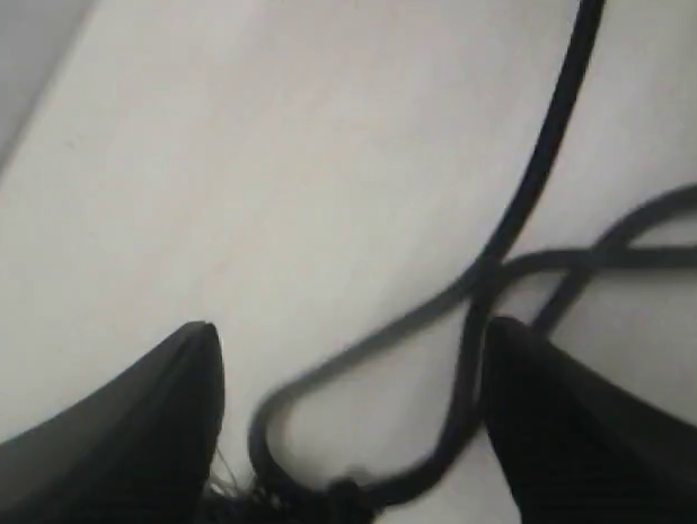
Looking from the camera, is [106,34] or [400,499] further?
[106,34]

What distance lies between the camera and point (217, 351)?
0.116 meters

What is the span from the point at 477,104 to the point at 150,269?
0.538 feet

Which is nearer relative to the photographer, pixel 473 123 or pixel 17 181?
pixel 473 123

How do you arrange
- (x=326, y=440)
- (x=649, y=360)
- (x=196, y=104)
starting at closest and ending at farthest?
1. (x=649, y=360)
2. (x=326, y=440)
3. (x=196, y=104)

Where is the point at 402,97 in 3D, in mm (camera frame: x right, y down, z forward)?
(21, -64, 214)

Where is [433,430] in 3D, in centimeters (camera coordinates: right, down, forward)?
(2.9, 5.8, 19.5)

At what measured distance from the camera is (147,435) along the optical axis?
0.081 meters

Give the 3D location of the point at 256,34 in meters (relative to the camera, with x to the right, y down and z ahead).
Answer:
(-0.042, -0.104, 0.252)

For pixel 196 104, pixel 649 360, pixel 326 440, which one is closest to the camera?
pixel 649 360

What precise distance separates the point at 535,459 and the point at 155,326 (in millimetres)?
203

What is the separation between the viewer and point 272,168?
0.238 meters

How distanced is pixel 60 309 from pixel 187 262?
86mm

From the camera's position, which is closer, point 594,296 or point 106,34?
point 594,296

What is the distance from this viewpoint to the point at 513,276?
18.8 cm

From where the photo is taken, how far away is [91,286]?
0.910 ft

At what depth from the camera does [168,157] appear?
266 mm

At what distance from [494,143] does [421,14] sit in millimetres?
63

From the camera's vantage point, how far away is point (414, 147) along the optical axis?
8.22 inches

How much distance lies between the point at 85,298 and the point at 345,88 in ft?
0.545

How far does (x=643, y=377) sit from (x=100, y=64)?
29.2 centimetres

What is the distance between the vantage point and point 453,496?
0.189 metres

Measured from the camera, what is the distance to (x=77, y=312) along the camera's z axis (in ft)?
0.923
